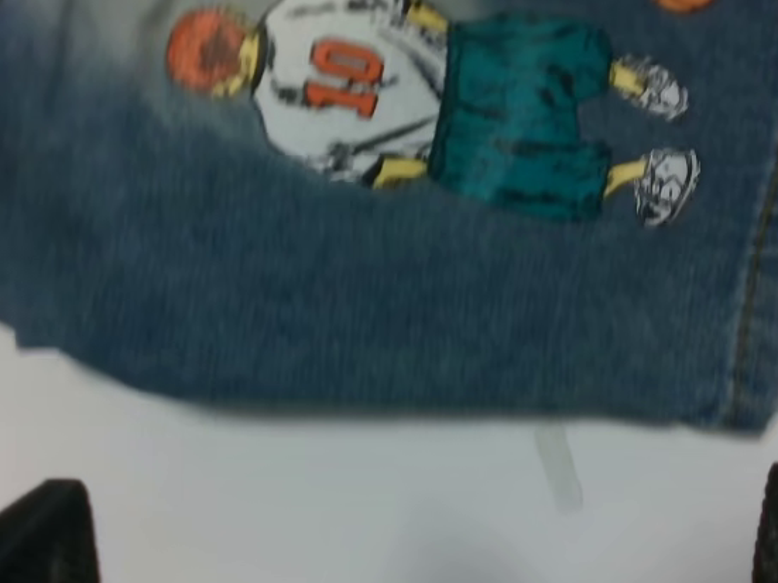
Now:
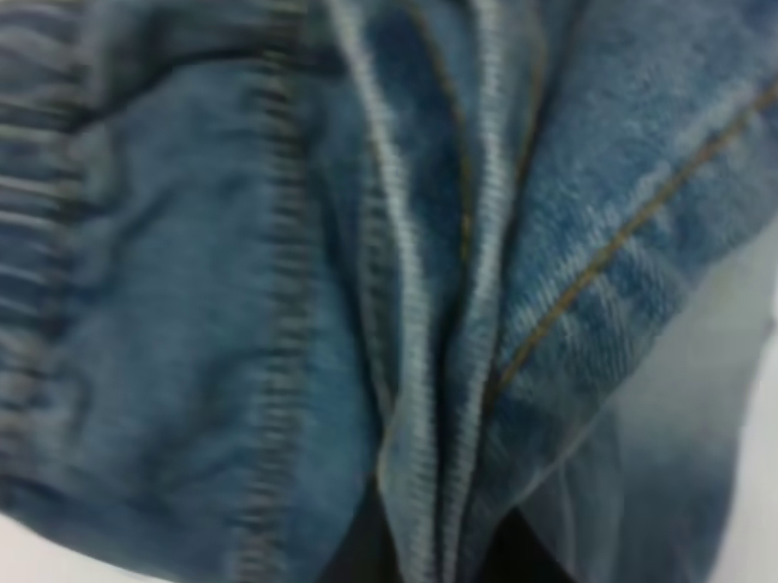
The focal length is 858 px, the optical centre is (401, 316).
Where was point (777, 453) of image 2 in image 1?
out of view
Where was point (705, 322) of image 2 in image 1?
out of view
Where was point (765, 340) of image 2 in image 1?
out of view
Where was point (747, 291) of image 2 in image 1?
out of view
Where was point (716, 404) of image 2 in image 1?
out of view
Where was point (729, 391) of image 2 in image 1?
out of view
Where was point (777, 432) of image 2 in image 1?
out of view
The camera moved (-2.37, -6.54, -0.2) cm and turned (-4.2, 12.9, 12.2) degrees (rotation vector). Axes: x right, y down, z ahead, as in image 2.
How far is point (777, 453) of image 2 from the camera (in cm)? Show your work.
In image 1: out of view, so can't triangulate
Estimated depth ≈ 33.6 cm
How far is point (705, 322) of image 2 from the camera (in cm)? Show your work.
In image 1: out of view, so can't triangulate
Estimated depth ≈ 31.7 cm
